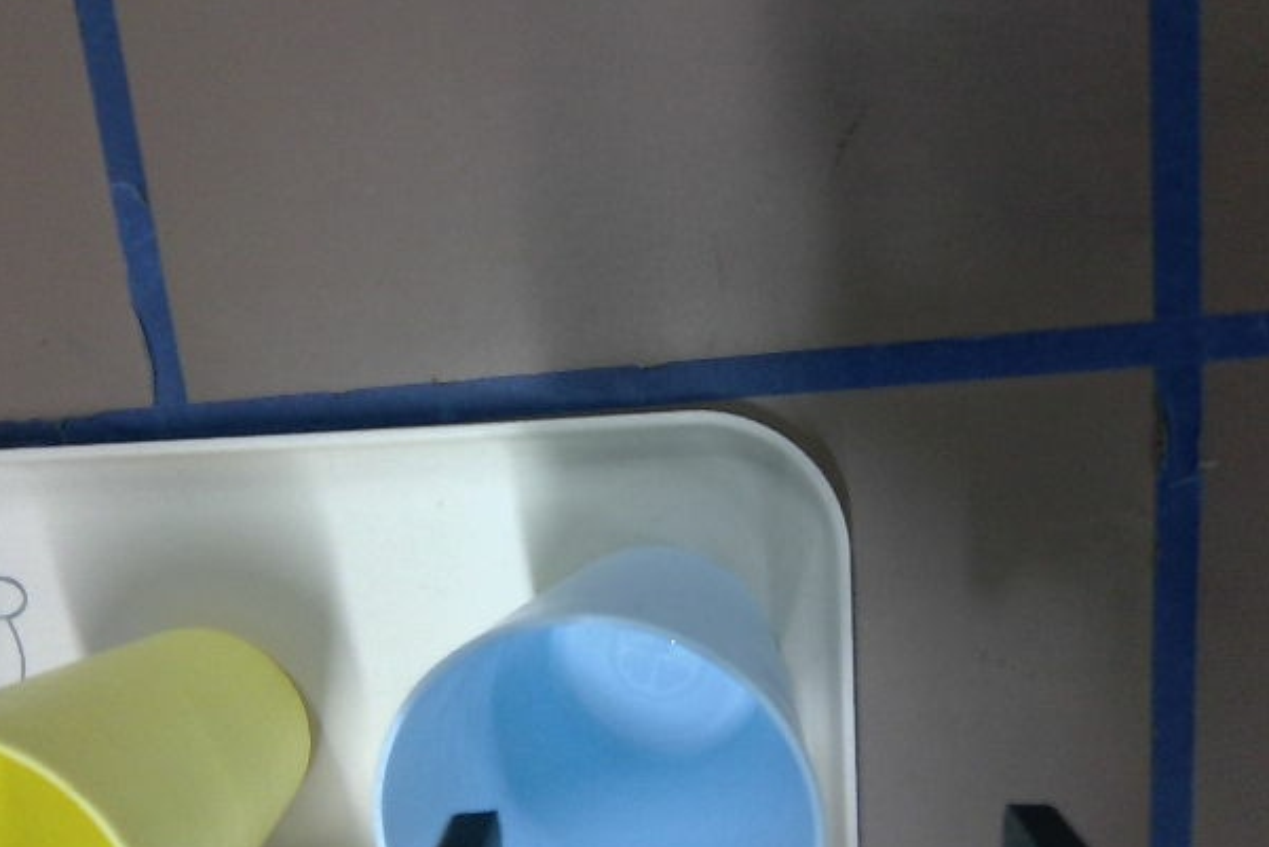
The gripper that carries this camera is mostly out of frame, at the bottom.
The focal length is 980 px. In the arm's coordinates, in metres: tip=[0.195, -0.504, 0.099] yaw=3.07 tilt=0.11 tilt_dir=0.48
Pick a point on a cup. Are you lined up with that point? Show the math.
Cup: pixel (621, 721)
Spot straight below the gripper: (758, 660)
Offset right in the image: about -0.034 m
Offset up in the image: about -0.014 m
Image right, in the arm's axes = (cos(yaw), sin(yaw)) = (cos(3.07), sin(3.07)) = (-0.997, 0.072)
Image up, in the arm's axes = (-sin(yaw), cos(yaw)) = (-0.072, -0.997)
Move = offset right * image right + offset up * image up = -0.034 * (-0.997, 0.072) + (-0.014) * (-0.072, -0.997) = (0.035, 0.012) m
Goal = tip + move = (0.195, -0.504) + (0.035, 0.012) = (0.230, -0.492) m
Length of the move = sqrt(0.035^2 + 0.012^2) = 0.037 m
Lined up (within 0.02 m)? 0.037 >= 0.02, so no
